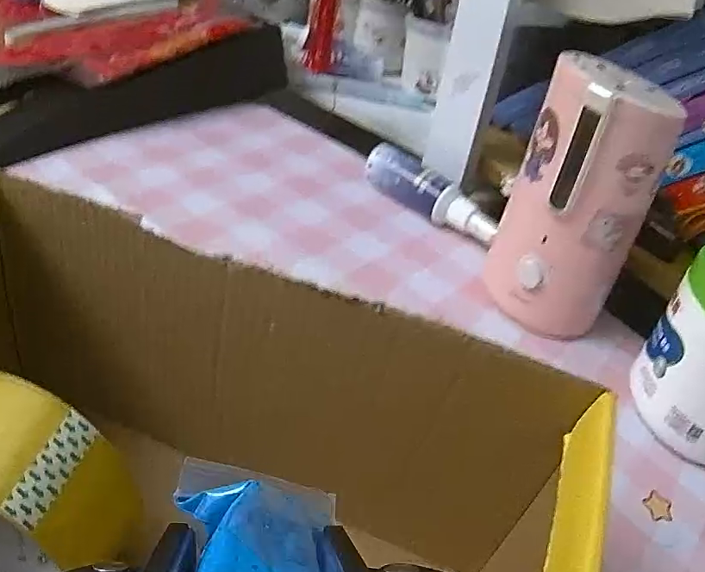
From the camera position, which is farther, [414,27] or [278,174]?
[414,27]

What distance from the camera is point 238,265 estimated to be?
0.674 ft

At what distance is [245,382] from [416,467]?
70mm

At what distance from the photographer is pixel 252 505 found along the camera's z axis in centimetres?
12.8

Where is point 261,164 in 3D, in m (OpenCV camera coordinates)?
(-0.070, -0.098, 0.507)

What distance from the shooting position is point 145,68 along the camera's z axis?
510 millimetres

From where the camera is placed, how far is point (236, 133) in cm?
54.5

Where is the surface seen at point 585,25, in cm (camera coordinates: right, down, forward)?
(19.8, -22.0, 48.2)

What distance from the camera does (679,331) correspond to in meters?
0.329

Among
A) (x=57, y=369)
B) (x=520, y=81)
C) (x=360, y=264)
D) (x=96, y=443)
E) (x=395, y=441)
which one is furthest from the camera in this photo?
(x=520, y=81)

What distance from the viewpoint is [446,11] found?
0.655 meters

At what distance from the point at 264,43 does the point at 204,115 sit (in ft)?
0.333

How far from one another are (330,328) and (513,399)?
6.2 centimetres

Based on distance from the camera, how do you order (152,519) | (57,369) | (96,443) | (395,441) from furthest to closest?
(57,369) → (152,519) → (395,441) → (96,443)

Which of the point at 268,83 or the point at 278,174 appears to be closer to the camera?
the point at 278,174

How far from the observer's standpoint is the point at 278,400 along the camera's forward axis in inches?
9.05

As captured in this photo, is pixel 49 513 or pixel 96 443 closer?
pixel 49 513

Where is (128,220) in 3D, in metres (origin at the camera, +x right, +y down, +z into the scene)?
(-0.075, -0.024, 0.210)

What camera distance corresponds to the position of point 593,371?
0.384 meters

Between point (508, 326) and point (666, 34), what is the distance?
0.878 ft

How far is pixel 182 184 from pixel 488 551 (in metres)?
0.336

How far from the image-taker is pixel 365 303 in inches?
7.75

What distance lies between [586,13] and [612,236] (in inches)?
7.20
